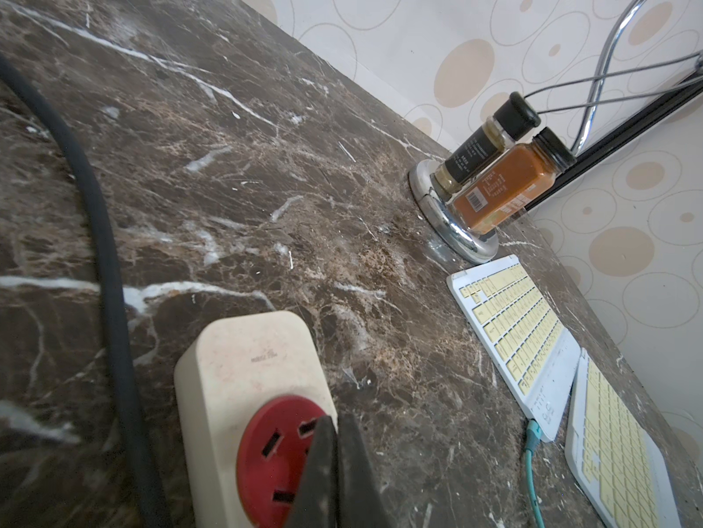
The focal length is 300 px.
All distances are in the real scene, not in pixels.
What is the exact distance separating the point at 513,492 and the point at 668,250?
70.7cm

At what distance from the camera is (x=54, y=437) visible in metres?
0.08

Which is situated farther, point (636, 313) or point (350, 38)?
point (636, 313)

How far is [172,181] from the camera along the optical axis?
0.15m

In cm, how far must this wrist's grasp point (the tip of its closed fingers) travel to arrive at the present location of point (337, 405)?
5.4

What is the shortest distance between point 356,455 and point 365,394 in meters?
0.09

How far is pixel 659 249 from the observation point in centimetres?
64.4

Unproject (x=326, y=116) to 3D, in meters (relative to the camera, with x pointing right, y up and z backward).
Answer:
(-0.028, 0.149, -0.318)

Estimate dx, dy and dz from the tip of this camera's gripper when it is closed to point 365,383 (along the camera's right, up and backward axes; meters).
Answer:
(0.013, -0.012, -0.071)

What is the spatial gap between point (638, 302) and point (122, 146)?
88.6cm

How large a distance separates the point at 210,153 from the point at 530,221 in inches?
29.41

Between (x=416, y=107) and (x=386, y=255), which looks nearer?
(x=386, y=255)

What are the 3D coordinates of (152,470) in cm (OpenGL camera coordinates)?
(-6.3, -6.1, -8.9)

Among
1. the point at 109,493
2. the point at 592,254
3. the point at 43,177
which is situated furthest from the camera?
the point at 592,254

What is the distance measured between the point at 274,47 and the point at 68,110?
25.2 centimetres

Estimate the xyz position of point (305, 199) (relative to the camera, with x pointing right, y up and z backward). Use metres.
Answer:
(-0.035, 0.045, -0.218)

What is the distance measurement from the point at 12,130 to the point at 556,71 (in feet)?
2.43

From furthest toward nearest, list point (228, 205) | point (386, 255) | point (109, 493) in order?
point (386, 255)
point (228, 205)
point (109, 493)

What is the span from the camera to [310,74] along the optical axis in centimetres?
35.0

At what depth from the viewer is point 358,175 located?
292mm

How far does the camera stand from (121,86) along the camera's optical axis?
0.16 metres

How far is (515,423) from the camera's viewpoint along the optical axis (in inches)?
9.48

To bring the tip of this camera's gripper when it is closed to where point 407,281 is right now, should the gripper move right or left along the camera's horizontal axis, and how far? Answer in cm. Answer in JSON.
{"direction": "right", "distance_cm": 5.1}

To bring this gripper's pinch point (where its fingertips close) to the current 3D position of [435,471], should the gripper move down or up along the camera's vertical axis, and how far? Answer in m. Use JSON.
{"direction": "down", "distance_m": 0.056}

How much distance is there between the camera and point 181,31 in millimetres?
227

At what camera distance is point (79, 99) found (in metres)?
0.14
